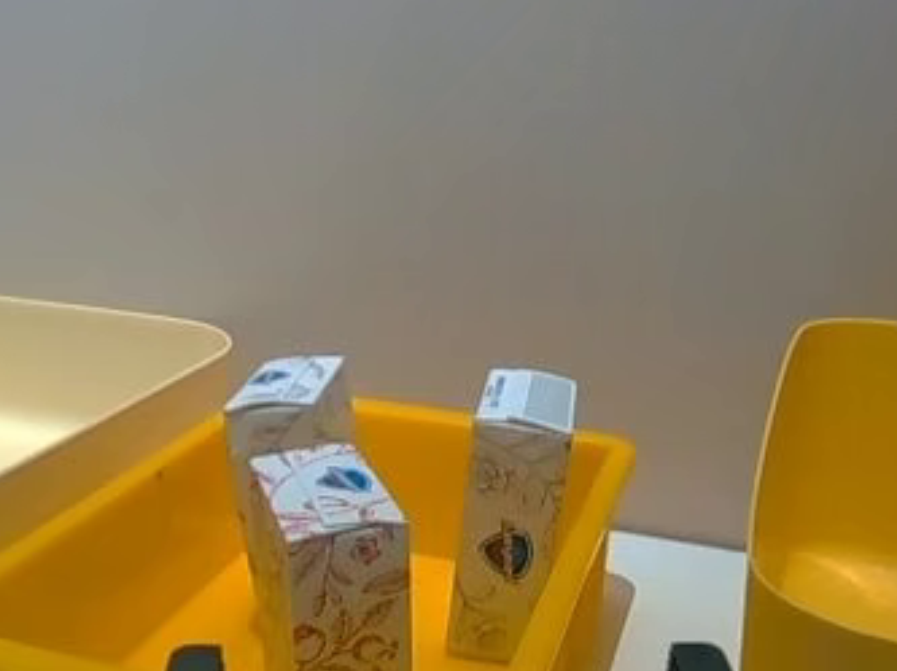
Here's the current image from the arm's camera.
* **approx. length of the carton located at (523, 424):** 11.2 centimeters
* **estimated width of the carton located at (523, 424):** 3.4 centimeters
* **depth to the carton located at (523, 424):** 37.2 centimeters
